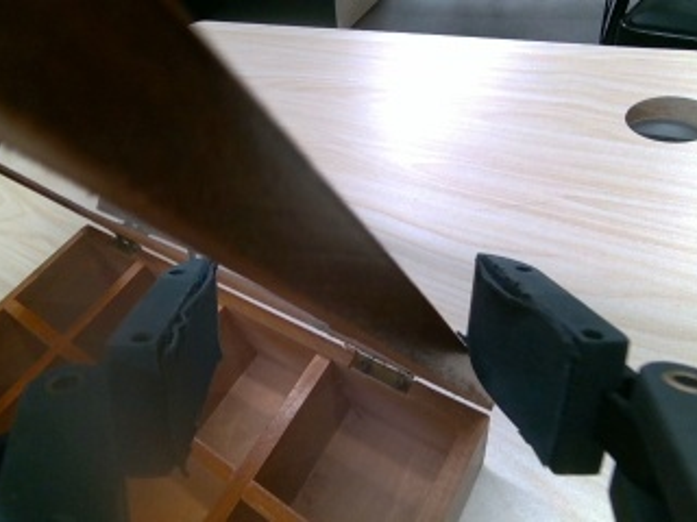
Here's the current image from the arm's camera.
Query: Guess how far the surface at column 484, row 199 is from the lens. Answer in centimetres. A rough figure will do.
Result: 31 cm
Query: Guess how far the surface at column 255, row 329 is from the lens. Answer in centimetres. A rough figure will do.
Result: 23 cm
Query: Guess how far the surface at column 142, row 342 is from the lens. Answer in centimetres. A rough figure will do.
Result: 7 cm
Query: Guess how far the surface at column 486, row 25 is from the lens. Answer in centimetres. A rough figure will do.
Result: 163 cm
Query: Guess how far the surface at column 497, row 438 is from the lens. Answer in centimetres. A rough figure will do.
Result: 22 cm
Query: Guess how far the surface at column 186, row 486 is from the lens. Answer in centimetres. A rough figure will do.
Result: 22 cm
